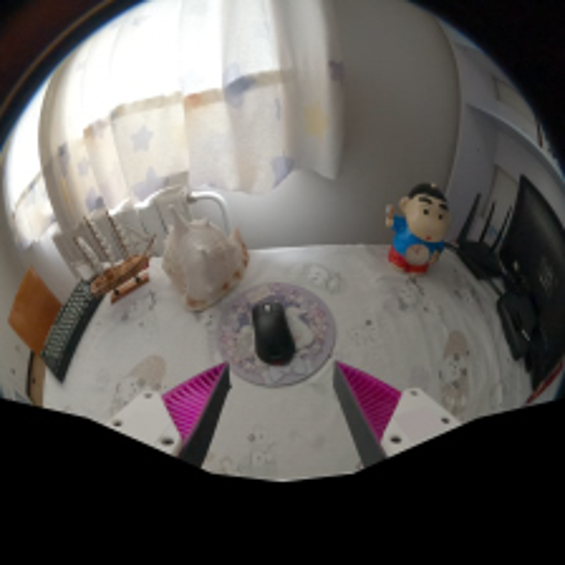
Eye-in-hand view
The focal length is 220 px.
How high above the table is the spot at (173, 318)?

0.0 cm

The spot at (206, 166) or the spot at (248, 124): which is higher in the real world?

the spot at (248, 124)

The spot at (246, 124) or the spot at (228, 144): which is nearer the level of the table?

the spot at (228, 144)

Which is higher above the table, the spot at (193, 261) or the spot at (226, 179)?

the spot at (226, 179)

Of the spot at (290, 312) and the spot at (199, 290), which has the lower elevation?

the spot at (290, 312)

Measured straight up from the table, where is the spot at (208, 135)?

27.4 cm

